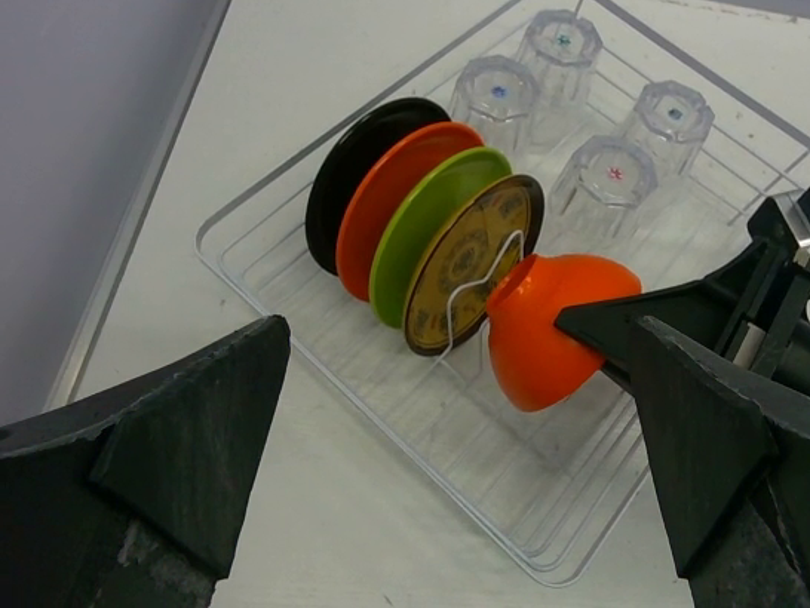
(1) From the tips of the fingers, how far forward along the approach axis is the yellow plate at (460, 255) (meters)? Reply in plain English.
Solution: It's 0.180 m.
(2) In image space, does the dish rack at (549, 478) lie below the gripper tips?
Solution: Yes.
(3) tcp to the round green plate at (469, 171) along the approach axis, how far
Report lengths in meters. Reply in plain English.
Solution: Around 0.230 m to go.
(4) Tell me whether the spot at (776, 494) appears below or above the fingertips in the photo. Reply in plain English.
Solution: The spot at (776, 494) appears below the fingertips in the photo.
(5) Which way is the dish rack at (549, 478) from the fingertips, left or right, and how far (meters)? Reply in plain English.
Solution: Best guess: 0.058 m to the right.
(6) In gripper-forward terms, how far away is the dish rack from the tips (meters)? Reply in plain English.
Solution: Estimated 0.084 m.
